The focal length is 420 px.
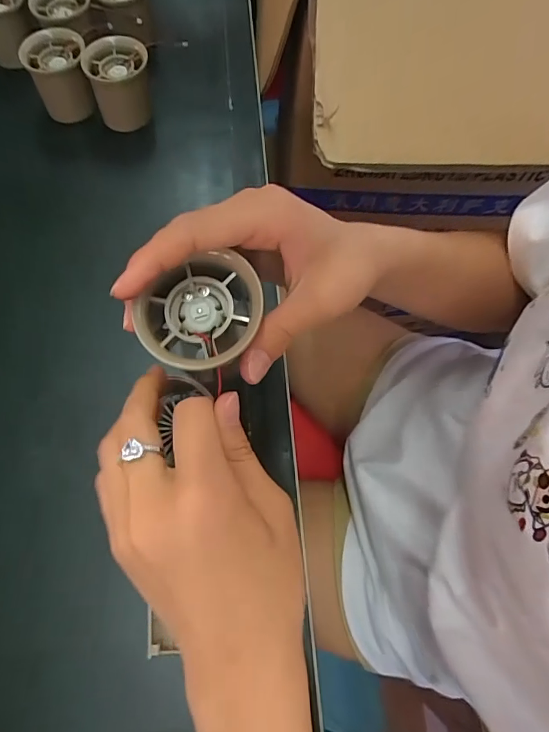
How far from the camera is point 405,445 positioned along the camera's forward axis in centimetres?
39.3

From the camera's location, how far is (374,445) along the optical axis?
0.41 metres

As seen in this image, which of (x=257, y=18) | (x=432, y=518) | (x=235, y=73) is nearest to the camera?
(x=432, y=518)

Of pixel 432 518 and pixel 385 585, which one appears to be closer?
pixel 432 518

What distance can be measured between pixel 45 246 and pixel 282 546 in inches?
13.61

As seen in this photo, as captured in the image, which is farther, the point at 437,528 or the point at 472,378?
the point at 472,378

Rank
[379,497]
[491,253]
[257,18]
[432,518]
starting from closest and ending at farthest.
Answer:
1. [491,253]
2. [432,518]
3. [379,497]
4. [257,18]

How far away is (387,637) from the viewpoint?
0.41m

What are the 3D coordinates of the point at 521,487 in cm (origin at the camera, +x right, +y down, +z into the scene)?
(11.0, 5.6, 21.0)

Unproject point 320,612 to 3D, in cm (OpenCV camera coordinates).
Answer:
(4.1, 24.6, 43.3)

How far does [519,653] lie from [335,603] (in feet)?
0.84

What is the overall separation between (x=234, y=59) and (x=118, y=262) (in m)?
0.25

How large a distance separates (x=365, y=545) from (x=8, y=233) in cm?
43.6

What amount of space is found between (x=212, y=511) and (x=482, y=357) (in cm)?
38.4

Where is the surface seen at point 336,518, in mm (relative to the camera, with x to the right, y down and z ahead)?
(62, 165, 472)

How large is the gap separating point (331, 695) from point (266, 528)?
896 mm

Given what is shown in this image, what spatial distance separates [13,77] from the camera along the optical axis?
401 mm

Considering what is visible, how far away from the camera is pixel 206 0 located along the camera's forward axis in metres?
0.47

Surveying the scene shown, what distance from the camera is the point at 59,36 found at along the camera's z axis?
1.176 feet

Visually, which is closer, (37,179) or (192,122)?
(37,179)

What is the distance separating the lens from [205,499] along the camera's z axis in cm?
14.6

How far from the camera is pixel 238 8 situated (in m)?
0.47

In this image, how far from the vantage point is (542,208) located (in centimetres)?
29.9
